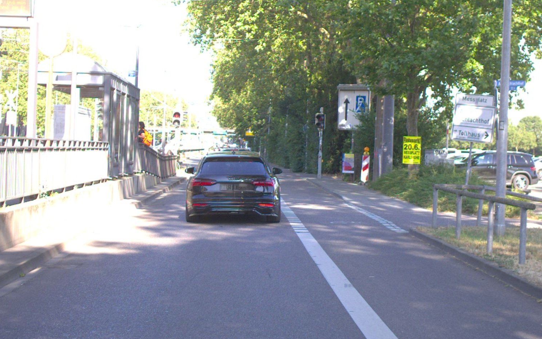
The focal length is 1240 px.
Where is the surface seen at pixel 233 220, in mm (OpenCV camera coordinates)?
(-737, 1001, 24367)

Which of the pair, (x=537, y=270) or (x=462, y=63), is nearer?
(x=537, y=270)

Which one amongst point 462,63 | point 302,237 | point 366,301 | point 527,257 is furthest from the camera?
point 462,63

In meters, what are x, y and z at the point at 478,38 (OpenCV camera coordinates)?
(5.98, -3.74, 35.79)

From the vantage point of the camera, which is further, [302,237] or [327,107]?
[327,107]

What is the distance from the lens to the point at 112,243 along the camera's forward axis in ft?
61.2

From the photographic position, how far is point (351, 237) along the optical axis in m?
20.5

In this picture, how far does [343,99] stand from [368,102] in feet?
33.2

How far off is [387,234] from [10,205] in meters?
7.38

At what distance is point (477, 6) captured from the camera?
124 feet

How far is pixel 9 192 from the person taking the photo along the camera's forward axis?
53.4 ft

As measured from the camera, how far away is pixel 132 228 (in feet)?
72.0

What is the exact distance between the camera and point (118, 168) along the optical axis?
29.1 m

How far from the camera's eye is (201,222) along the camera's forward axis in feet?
77.2

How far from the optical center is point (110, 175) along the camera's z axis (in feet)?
90.7

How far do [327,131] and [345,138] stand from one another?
3.34m

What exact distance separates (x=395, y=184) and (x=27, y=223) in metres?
27.5

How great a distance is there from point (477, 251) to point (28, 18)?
790 centimetres

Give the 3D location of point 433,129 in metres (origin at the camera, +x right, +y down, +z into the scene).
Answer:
(6.67, -1.63, 51.08)

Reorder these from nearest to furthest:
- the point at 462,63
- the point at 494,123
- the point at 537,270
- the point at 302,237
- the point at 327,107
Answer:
the point at 537,270 < the point at 302,237 < the point at 494,123 < the point at 462,63 < the point at 327,107

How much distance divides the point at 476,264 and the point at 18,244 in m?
5.95

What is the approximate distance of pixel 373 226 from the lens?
2337 centimetres
